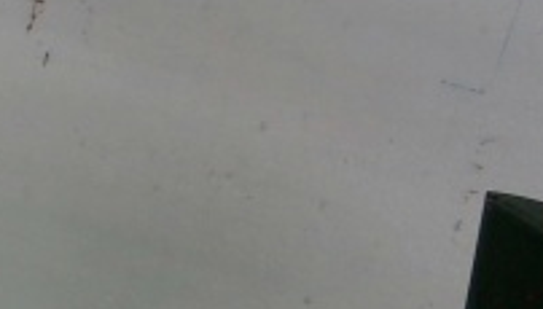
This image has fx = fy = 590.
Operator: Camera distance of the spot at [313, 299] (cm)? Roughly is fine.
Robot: 21 centimeters.
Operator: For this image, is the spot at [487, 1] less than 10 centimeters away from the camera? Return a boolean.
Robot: False
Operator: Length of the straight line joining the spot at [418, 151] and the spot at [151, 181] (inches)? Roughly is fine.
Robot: 4 inches.
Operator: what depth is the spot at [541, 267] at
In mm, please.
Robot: 82 millimeters.
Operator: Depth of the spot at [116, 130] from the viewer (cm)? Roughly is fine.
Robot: 20 centimeters.
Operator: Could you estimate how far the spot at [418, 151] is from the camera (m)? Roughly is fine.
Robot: 0.20 meters.
